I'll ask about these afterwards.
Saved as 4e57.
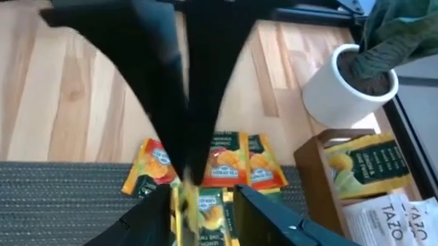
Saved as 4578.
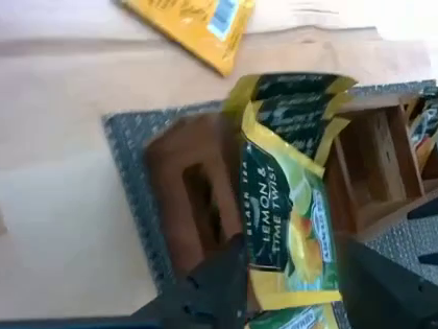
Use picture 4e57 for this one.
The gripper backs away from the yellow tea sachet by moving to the left.
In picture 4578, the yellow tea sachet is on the right.
